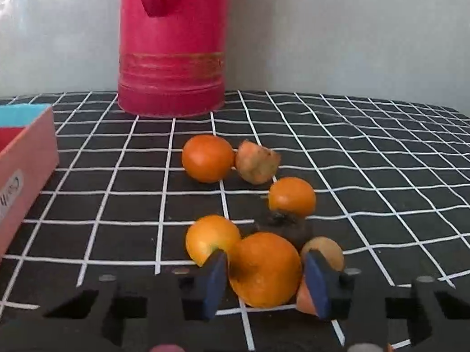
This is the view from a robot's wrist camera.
Cropping away the upper part of the picture bit by bit, which of the brown cut fruit at pixel (257, 163) or the orange at pixel (264, 263) is the last to remain?
=> the orange
Which would a lidar pulse from the camera bounce back from later: the brown cut fruit at pixel (257, 163) or the orange at pixel (264, 263)?
=> the brown cut fruit
